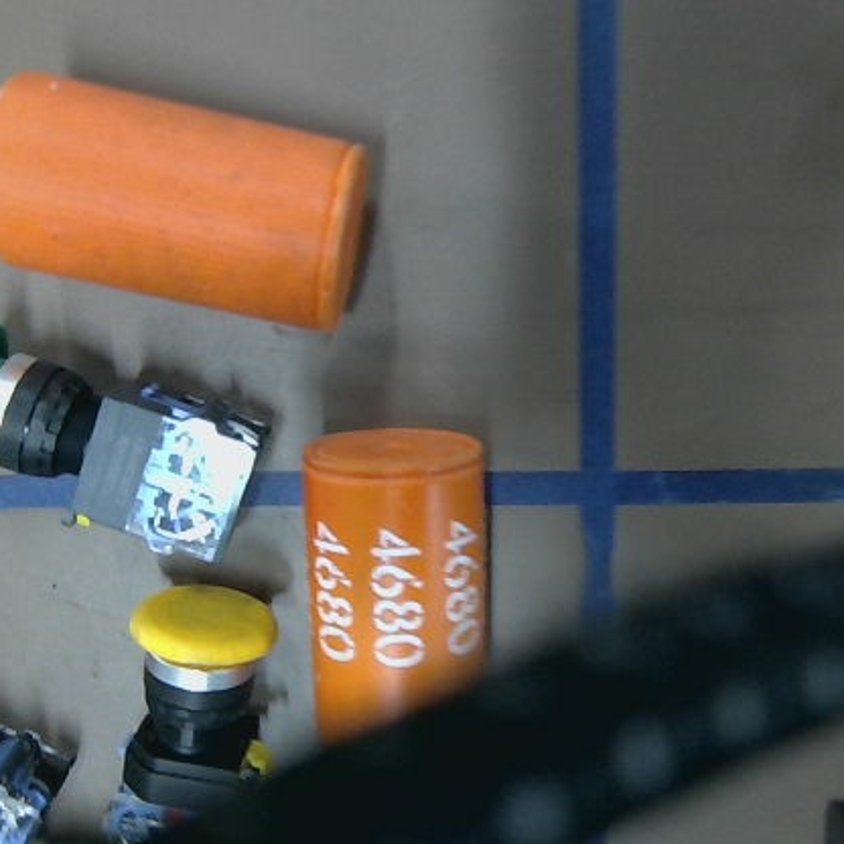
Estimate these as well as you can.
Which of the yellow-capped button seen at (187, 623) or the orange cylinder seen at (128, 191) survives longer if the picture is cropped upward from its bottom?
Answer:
the orange cylinder
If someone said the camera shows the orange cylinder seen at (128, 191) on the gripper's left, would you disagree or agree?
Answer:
agree
